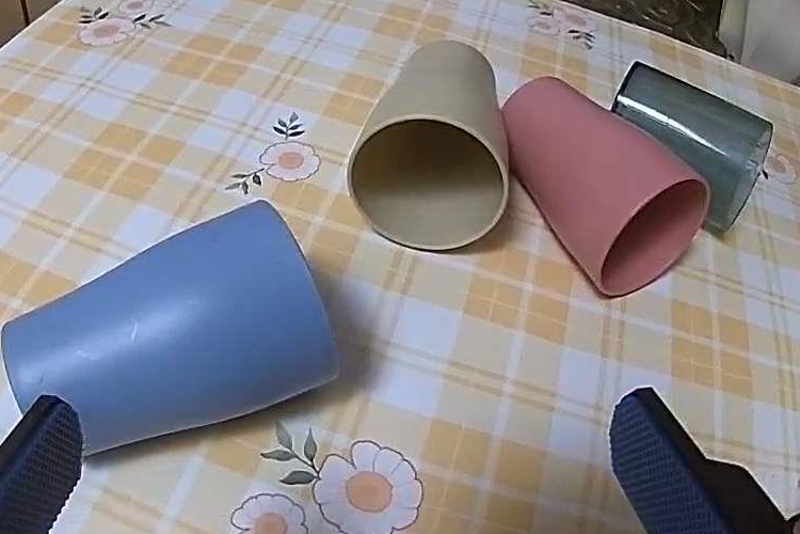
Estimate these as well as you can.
**Question:** If this photo were rotated a quarter turn anticlockwise, which part would the blue cup at x=213, y=325 end up in, top or bottom?
**Answer:** bottom

**Question:** Camera's view: is rightward or leftward the way to push the pink cup at x=622, y=204 so it ends up touching the blue cup at x=213, y=325?
**Answer:** leftward

**Question:** Where would the pink cup at x=622, y=204 land, bottom or top, once the image is given a quarter-turn clockwise?
**Answer:** bottom

**Question:** If you pan a magnifier downward starting at the photo's top edge, which of the pink cup at x=622, y=204 or the blue cup at x=213, y=325 does it pass over first?
**Answer:** the pink cup

